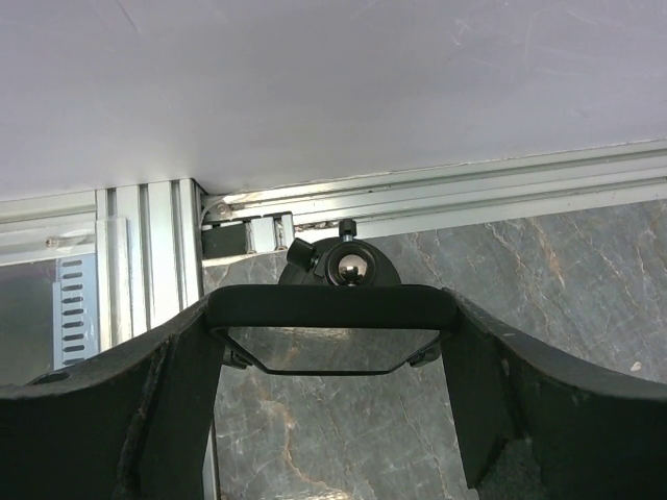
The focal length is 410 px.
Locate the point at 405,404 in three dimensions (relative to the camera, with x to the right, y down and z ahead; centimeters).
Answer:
(5.7, 13.2, 35.1)

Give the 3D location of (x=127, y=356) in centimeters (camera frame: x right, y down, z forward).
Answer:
(-4.6, 2.3, 8.8)

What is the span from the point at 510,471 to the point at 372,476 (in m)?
0.290

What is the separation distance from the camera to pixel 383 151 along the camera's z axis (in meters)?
0.380

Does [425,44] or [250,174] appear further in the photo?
[250,174]

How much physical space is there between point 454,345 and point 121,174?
1.103 ft

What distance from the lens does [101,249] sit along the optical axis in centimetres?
36.7

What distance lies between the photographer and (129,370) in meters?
0.080

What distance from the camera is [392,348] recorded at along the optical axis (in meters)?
0.135

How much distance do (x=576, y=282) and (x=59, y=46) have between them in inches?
16.55

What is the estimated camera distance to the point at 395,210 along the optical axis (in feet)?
1.328

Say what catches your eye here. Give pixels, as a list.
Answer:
- phone stand (349, 265)

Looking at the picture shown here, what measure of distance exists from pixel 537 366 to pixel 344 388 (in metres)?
0.291

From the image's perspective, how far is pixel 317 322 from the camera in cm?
11.1

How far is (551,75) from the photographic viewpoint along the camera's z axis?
0.290m

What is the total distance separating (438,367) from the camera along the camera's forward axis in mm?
357
